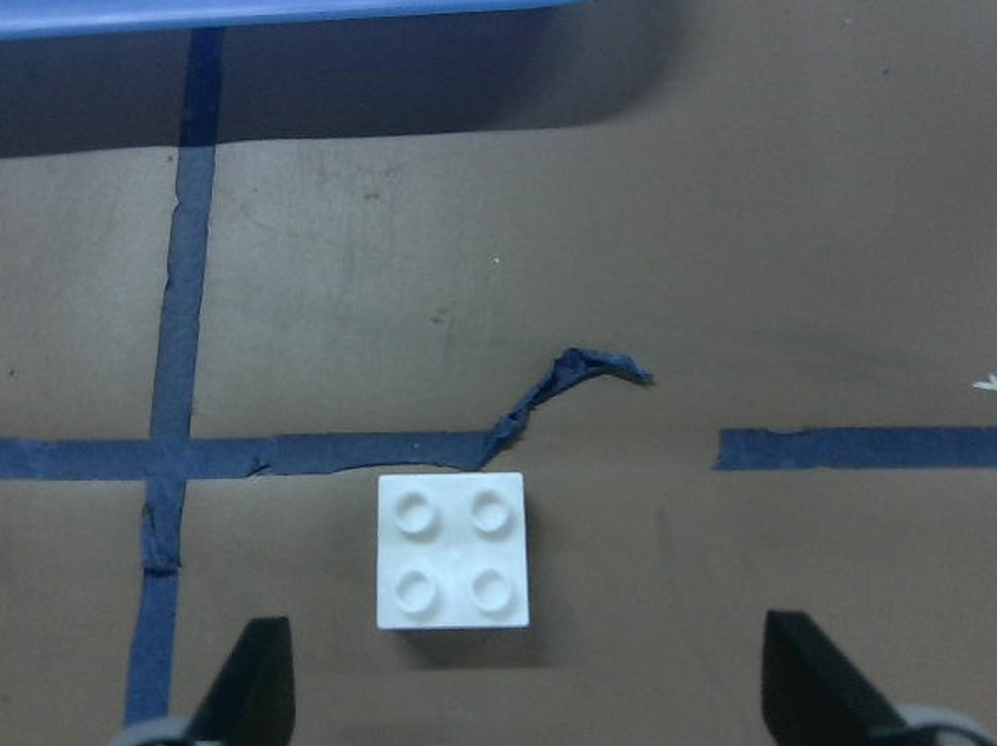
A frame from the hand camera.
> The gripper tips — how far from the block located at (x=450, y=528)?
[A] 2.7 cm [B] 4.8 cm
A
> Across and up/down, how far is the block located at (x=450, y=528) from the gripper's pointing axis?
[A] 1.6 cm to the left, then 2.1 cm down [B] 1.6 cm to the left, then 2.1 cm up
B
